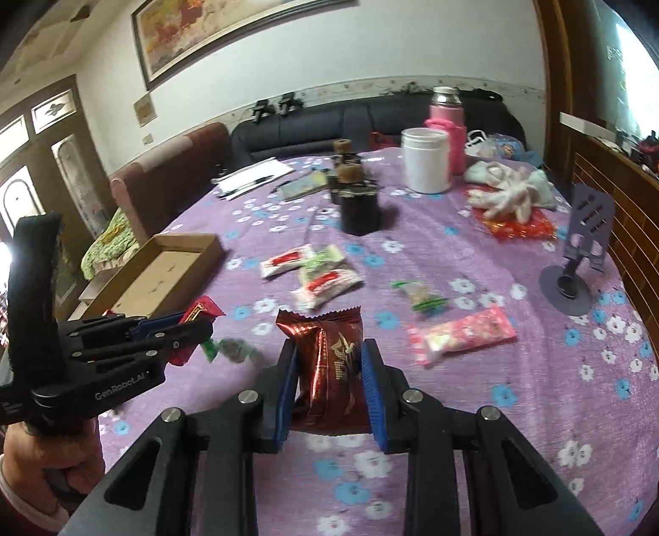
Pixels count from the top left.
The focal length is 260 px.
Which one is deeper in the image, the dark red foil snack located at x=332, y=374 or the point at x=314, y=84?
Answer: the point at x=314, y=84
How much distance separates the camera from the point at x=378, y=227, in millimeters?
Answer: about 358 millimeters
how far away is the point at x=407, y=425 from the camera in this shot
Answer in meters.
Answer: about 0.064 meters
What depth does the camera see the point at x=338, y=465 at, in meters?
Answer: about 0.147 meters
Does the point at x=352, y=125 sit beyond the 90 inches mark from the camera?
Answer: no
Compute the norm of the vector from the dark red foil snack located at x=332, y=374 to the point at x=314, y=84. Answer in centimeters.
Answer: about 179.2 centimeters
